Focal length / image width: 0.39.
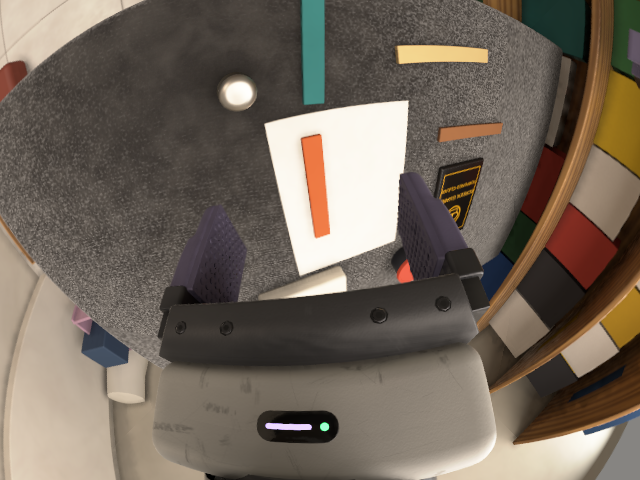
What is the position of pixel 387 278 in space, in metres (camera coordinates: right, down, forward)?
(0.176, 0.101, 0.629)

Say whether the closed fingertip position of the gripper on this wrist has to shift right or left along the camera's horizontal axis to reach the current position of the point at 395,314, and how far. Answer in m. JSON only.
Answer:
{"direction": "right", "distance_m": 0.023}

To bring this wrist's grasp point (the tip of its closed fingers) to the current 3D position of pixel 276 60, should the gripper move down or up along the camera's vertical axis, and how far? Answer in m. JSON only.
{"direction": "up", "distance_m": 0.195}

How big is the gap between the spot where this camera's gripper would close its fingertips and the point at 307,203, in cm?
25.5

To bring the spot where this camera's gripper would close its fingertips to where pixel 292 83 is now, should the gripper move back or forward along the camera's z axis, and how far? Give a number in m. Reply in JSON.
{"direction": "forward", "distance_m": 0.129}

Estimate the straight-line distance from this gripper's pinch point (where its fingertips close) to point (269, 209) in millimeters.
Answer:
249

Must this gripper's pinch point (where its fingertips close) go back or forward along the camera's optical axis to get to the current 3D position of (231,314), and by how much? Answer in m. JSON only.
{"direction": "back", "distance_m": 0.062}

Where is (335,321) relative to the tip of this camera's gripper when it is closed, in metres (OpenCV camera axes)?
(0.008, 0.034, -0.068)

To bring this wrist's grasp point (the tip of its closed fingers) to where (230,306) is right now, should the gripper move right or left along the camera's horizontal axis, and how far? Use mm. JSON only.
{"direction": "left", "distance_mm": 24}

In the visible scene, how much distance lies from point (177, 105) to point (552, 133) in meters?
1.043

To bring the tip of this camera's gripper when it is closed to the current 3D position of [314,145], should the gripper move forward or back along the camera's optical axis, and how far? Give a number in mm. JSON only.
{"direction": "forward", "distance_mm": 184}

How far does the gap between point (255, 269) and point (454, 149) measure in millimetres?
450

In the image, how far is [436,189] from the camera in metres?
0.467

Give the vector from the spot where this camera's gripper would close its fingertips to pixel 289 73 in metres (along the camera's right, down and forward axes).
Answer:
(-0.033, -0.186, 0.119)

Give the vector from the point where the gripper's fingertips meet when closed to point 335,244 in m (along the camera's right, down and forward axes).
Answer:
(0.033, 0.022, 0.334)

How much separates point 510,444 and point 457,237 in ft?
5.243

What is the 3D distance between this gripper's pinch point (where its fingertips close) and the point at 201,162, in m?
0.226

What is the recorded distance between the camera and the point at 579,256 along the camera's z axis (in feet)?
1.813

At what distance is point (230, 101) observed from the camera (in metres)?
0.210

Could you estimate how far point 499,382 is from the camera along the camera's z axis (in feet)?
2.958
